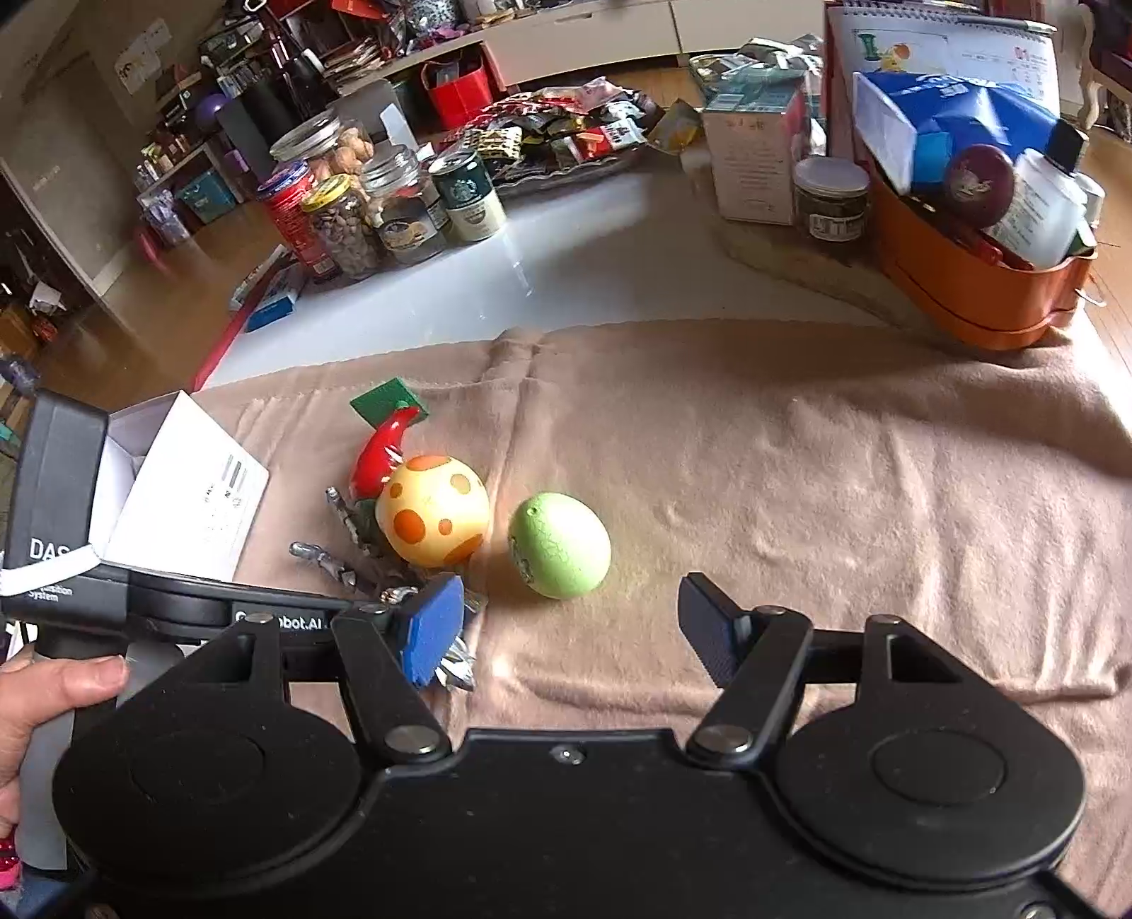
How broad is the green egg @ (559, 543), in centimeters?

4

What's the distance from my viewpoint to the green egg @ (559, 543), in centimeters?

24

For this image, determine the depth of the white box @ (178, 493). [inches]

12

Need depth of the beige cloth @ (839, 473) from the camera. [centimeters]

27

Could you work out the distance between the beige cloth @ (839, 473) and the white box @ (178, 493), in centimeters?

43

